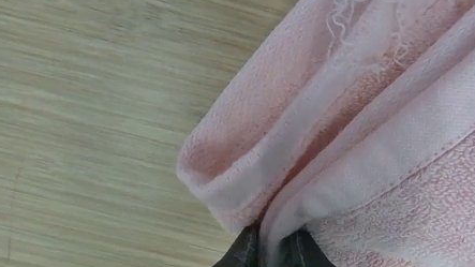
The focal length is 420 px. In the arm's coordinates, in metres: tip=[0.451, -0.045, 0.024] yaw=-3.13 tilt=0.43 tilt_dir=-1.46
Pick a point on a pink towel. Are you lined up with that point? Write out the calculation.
Pink towel: pixel (429, 116)
Spot straight below the gripper: (277, 230)
Offset right in the picture ≈ 0.048 m
Offset up in the picture ≈ 0.044 m
Picture right, in the arm's axes = (cos(yaw), sin(yaw)) = (cos(-3.13), sin(-3.13)) = (-1.000, -0.012)
Picture up, in the arm's axes = (-sin(yaw), cos(yaw)) = (0.012, -1.000)
Move = offset right × picture right + offset up × picture up = 0.048 × (-1.000, -0.012) + 0.044 × (0.012, -1.000) = (-0.047, -0.045) m
New position = tip + move = (0.451, -0.045) + (-0.047, -0.045) = (0.404, -0.090) m
Length of the move = √((-0.047)² + (-0.045)²) = 0.065 m
Lined up (within 0.02 m)? 0.065 ≥ 0.02, so no
